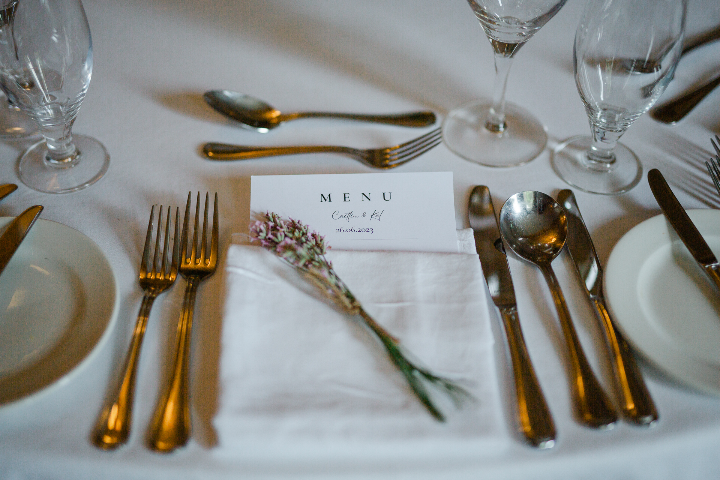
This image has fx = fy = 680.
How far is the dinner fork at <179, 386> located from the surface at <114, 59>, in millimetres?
373 mm
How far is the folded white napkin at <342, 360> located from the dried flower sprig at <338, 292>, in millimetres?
41 mm
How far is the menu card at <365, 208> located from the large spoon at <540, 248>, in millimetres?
122 mm
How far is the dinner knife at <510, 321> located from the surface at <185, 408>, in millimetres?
198 mm
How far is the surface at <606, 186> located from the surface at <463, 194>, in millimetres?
109 mm
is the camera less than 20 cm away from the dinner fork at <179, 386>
nope
